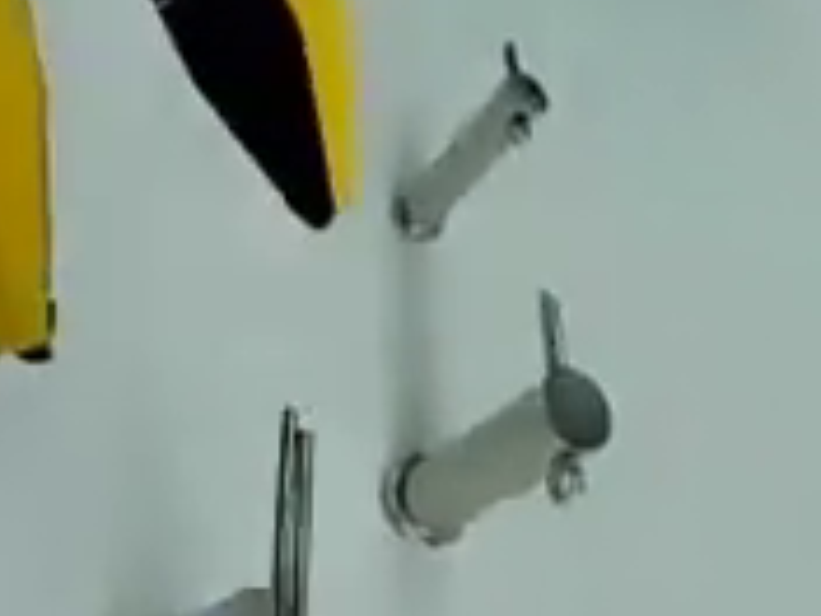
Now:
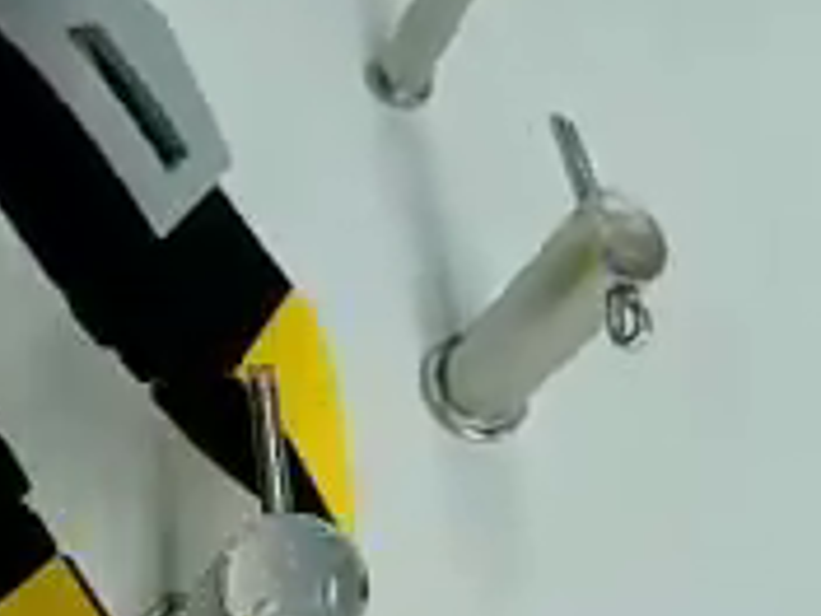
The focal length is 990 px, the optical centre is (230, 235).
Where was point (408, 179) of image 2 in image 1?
[407, 304]
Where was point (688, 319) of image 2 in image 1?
[622, 489]
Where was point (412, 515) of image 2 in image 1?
[352, 601]
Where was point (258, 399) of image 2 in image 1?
moved
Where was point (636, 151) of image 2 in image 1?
[611, 316]
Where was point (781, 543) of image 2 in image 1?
out of view
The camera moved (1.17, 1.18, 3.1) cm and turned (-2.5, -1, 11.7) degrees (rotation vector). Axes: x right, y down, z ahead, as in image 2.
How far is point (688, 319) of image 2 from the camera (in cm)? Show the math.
Match in image 1: (622, 489)
Lens distortion: too large to triangulate
Depth ~ 24.6 cm
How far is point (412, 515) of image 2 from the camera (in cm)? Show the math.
Match in image 1: (352, 601)
Lens distortion: too large to triangulate
Depth ~ 19.6 cm
